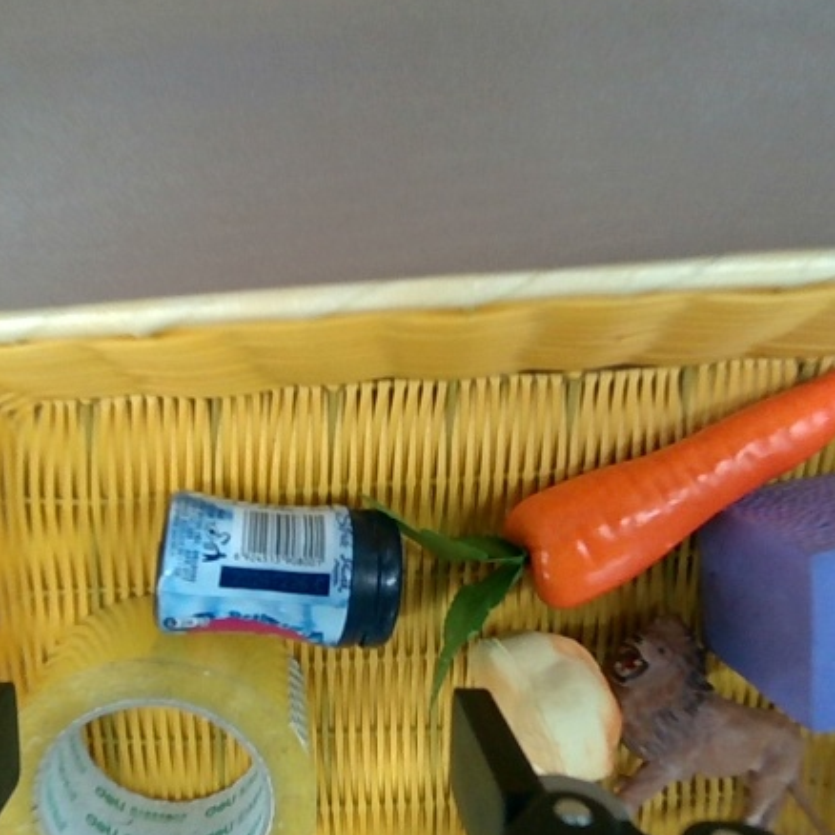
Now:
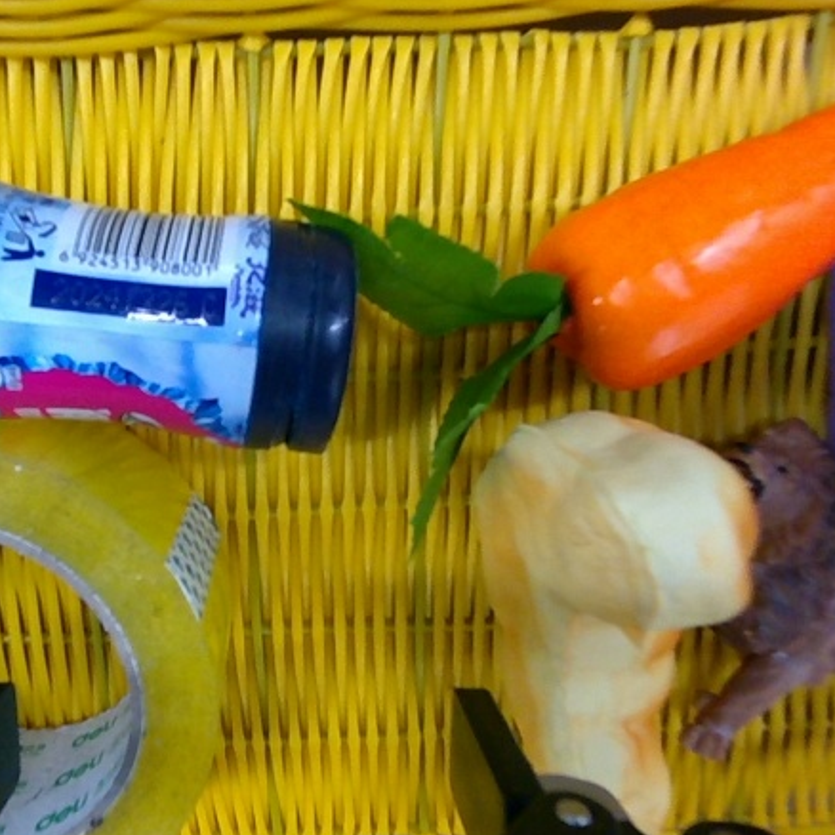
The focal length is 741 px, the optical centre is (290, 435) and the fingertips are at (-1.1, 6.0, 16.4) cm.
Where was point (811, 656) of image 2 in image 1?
[681, 763]
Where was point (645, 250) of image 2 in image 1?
[571, 534]
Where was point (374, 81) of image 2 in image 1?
[409, 404]
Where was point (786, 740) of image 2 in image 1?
[678, 805]
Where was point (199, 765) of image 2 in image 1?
out of view
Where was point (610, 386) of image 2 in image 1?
[554, 606]
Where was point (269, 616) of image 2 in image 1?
[333, 725]
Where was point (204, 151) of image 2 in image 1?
[300, 446]
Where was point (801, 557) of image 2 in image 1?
[673, 705]
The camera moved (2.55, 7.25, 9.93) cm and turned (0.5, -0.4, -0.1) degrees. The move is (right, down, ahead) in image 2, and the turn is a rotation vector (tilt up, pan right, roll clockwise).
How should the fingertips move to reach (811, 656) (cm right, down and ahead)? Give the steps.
Same point in image 1: (681, 763)
Lens distortion: small
With the camera's turn undone = (681, 763) rotated by (-0.5, 0.4, 0.1) degrees = (689, 773)
Parallax in x = 689 − 811 = -122 px
Pixels from centre = 689 − 290 = 399 px
Depth = (focal length × move right − pixels from centre × move ahead) ÷ parallax = (741 × 2.55 − 399 × 9.93) ÷ (-122) = (1889.55 − 3962.07) ÷ (-122) = -2072.52 ÷ (-122) = 17.0 cm
Right of the camera ≈ 12.1 cm
Down from the camera ≈ 5.1 cm
From the fingertips = (right, down, depth) − fingertips = (12.1, 5.1, 17.0) − (-1.1, 6.0, 16.4) = (13.2, -0.9, 0.6) cm
Between the fingers? no
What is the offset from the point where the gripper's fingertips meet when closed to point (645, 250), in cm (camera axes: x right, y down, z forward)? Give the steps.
Same point in image 1: (571, 534)
Lens distortion: small
With the camera's turn undone = (571, 534) rotated by (-0.5, 0.4, 0.1) degrees = (577, 541)
Parallax in y = 541 − 250 = 291 px
Pixels from centre = 541 − 435 = 106 px
Depth = (focal length × move down − pixels from centre × move ahead) ÷ parallax = (741 × 7.25 − 106 × 9.93) ÷ 291 = (5372.25 − 1052.58) ÷ 291 = 4319.67 ÷ 291 = 14.8 cm
Right of the camera = (x − centre x) × depth ÷ focal length = (645 − 290) × 14.8 ÷ 741 = 7.1 cm
Down from the camera = (y − centre y) × depth ÷ focal length = (250 − 435) × 14.8 ÷ 741 = -3.7 cm
From the fingertips = (right, down, depth) − fingertips = (7.1, -3.7, 14.8) − (-1.1, 6.0, 16.4) = (8.2, -9.7, -1.6) cm
Between the fingers? no
